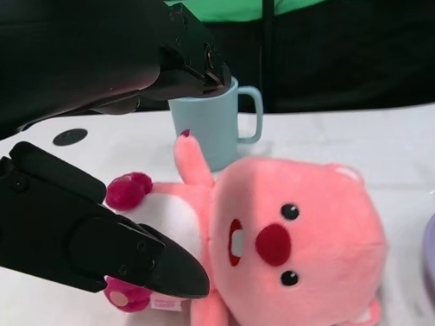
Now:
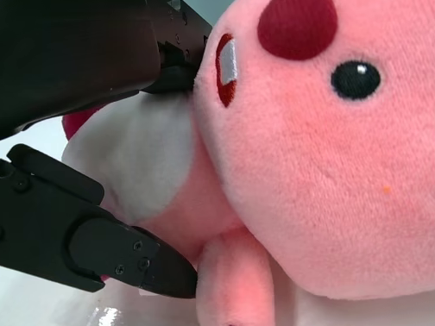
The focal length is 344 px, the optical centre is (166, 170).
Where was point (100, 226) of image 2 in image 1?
on the gripper
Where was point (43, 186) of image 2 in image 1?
on the gripper
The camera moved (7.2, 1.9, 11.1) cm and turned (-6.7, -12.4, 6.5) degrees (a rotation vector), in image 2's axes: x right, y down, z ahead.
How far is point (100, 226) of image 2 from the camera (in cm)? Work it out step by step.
Match in image 1: it moves with the camera, so can't triangulate
Depth by eye ≈ 9.1 cm
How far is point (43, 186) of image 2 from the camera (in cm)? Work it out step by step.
Match in image 1: it moves with the camera, so can't triangulate
Depth by eye ≈ 8.3 cm
